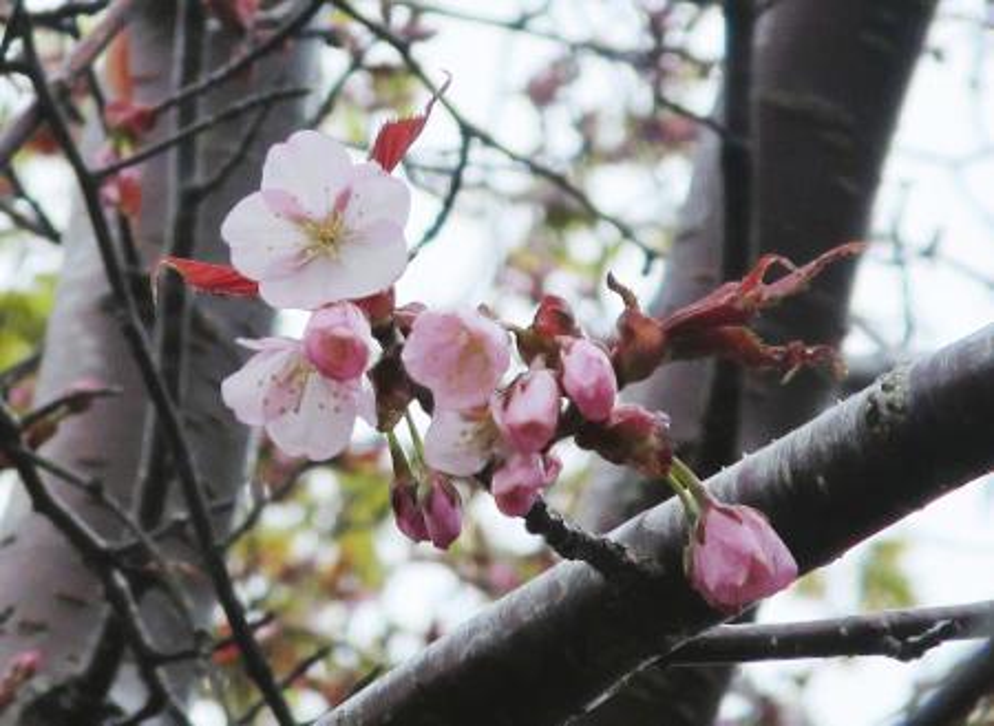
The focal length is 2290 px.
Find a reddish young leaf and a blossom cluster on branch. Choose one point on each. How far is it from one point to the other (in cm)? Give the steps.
Reddish young leaf: pixel (723, 323), depth ≈ 43.9 cm
Blossom cluster on branch: pixel (473, 358), depth ≈ 41.3 cm
Gap across the image ≈ 4.8 cm
Depth gap = 43.9 - 41.3 = 2.6 cm
Straight-line distance = √(gap across the image² + depth gap²) = √(4.8² + 2.6²) = 5.5 cm
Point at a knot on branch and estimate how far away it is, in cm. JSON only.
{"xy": [886, 402], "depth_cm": 41.1}
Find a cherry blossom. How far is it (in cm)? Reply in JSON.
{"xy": [319, 226], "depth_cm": 44.8}
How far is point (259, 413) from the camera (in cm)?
45.4
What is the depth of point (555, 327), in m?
0.43
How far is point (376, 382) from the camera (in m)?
0.43
